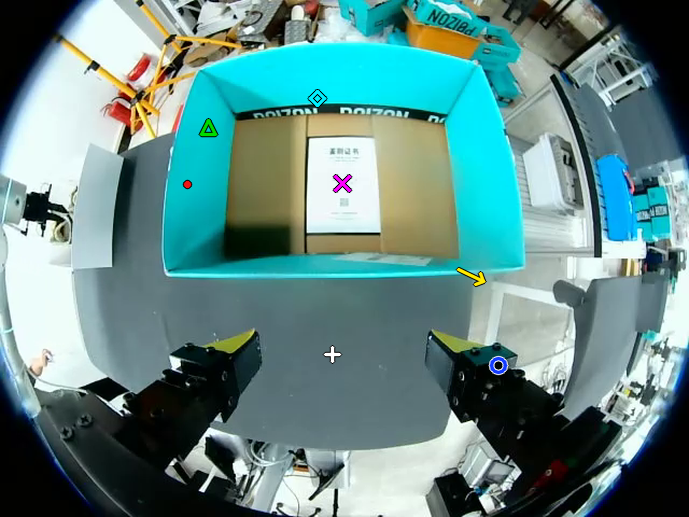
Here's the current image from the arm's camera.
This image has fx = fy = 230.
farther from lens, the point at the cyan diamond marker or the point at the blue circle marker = The point at the cyan diamond marker
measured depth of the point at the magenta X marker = 345 millimeters
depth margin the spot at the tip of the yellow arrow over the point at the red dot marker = 178 millimeters
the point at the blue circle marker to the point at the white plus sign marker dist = 321 millimeters
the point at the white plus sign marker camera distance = 351 millimeters
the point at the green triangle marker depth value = 252 millimeters
